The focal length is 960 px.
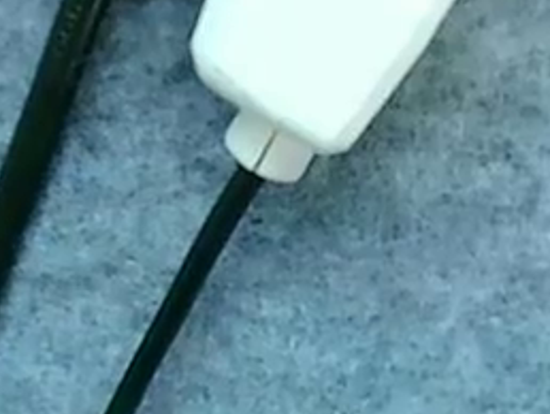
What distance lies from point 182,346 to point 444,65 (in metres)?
0.048

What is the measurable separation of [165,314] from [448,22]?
0.162 feet

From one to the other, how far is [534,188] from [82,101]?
0.186 ft

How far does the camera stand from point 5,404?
130 millimetres

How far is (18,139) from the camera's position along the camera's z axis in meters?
0.123

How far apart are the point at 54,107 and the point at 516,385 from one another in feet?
0.215

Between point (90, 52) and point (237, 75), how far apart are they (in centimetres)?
3.5

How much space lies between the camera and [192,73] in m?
0.123

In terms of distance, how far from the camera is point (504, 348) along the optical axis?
0.384ft

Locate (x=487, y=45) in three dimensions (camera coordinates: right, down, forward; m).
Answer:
(0.025, -0.019, 0.116)

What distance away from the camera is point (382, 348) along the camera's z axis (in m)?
0.120

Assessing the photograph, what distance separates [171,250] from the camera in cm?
12.5

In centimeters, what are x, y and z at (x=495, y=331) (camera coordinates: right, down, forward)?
(2.7, 1.5, 11.7)

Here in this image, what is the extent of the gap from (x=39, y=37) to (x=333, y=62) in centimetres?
4.8

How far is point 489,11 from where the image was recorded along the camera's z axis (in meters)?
0.115

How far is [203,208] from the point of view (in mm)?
124

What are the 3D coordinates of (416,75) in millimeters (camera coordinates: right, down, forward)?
(17, -16, 118)

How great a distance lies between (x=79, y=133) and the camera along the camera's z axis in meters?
0.126
